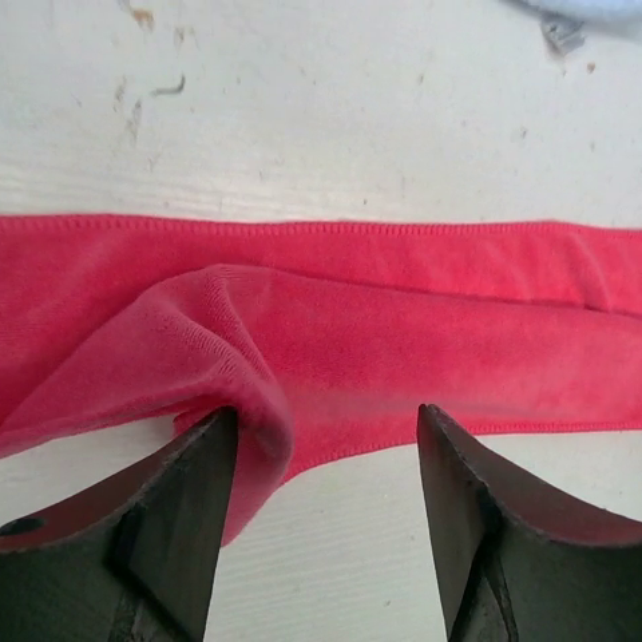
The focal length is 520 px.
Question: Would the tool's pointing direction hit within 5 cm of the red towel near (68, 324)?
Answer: no

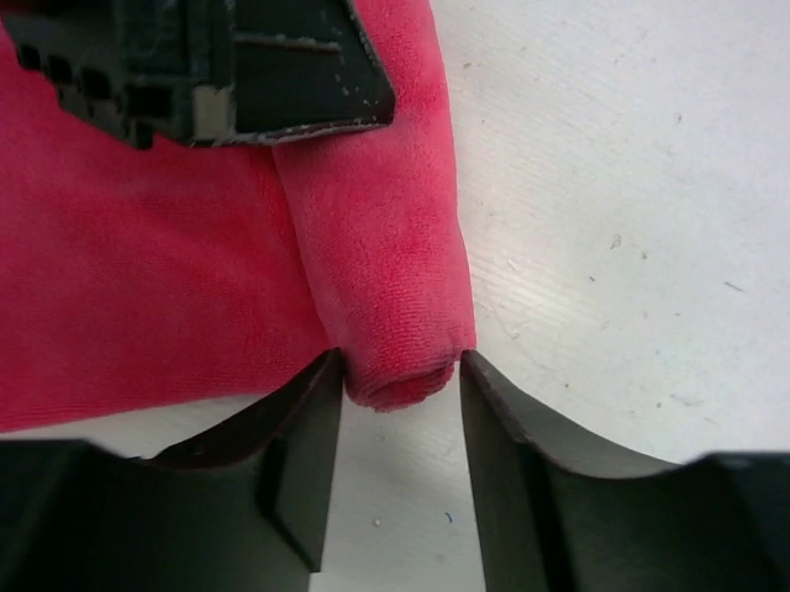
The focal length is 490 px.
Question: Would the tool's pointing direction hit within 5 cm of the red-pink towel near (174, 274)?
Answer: no

